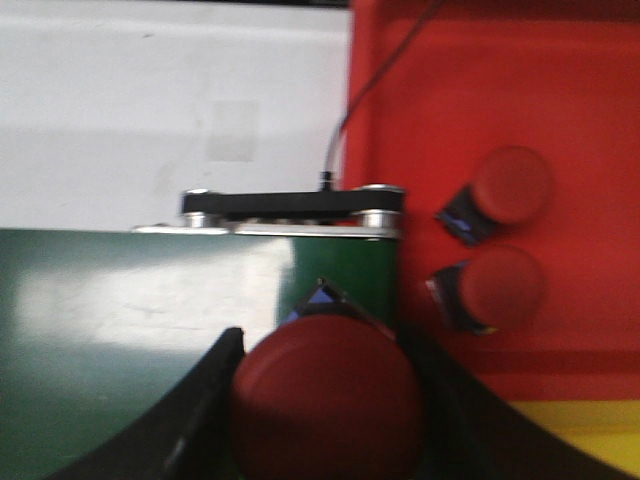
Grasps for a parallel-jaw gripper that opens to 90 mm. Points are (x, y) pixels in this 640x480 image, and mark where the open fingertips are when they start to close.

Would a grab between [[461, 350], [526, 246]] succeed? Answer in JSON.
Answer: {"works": true}

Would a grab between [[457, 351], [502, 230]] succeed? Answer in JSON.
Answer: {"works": false, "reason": "blocked"}

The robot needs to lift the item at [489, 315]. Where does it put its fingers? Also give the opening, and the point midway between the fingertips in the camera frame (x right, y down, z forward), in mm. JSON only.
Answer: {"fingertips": [[421, 232], [546, 349]], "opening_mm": 84, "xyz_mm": [85, 31, 253]}

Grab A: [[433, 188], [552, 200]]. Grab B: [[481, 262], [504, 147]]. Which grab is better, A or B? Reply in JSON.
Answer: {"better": "A", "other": "blocked"}

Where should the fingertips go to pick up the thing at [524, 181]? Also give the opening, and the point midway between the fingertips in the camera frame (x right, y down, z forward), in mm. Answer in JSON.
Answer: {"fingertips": [[421, 193], [564, 206]], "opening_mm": 75, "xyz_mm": [93, -15, 262]}

